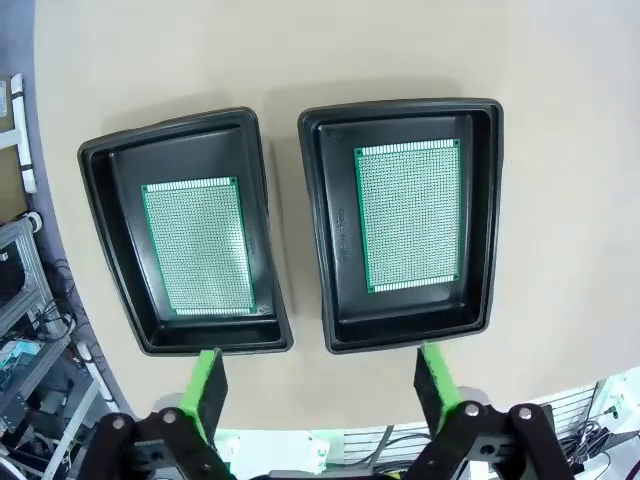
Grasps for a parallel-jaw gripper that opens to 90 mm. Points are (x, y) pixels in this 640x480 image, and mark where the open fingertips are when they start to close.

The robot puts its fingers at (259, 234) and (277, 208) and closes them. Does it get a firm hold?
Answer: No

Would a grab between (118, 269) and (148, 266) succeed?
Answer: Yes

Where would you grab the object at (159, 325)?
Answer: [[238, 232], [302, 227]]

